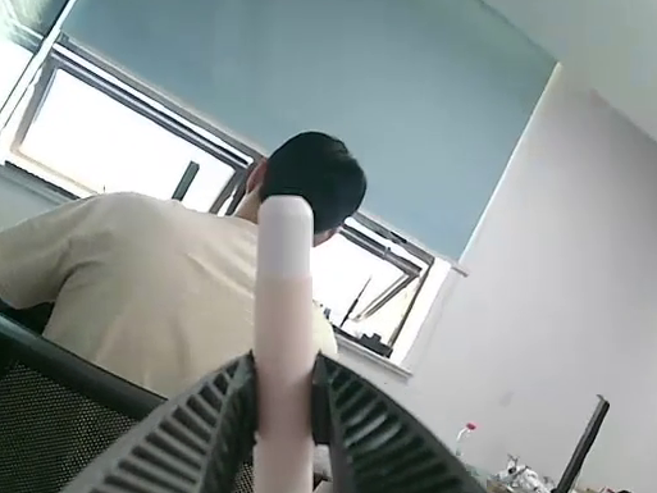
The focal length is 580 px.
* **the point at (377, 126) depth value:** 2.29 m
* **distance from camera to the point at (382, 124):** 2.30 m
* **viewer distance to the point at (492, 132):** 2.46 m
* **direct distance the point at (377, 126)–the point at (382, 124):** 0.02 m
* **the point at (436, 478) z distance from camera:** 0.09 m
